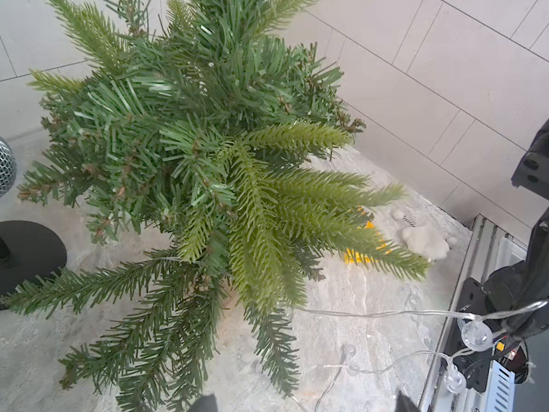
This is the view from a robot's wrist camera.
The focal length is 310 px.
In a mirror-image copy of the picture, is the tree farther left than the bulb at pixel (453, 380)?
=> No.
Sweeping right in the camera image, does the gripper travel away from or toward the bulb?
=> Toward.
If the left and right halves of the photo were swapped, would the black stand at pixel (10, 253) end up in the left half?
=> No.
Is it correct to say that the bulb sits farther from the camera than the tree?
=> Yes.
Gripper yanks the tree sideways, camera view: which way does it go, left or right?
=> Right.
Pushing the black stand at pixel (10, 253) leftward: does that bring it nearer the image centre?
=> No.
